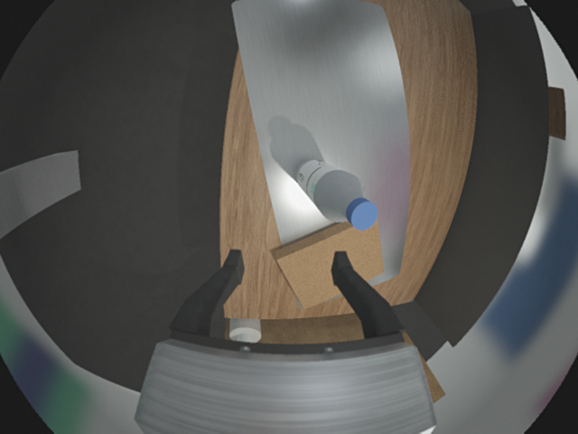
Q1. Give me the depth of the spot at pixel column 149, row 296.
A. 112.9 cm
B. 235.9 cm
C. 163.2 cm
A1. A

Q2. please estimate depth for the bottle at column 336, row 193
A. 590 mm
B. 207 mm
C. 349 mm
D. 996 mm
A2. B

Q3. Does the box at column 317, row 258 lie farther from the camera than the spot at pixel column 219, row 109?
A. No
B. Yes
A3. A

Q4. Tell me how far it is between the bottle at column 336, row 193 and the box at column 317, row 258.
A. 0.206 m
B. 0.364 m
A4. A

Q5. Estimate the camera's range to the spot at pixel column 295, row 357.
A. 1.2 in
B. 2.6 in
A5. B

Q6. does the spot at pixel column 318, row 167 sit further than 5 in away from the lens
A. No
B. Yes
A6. B

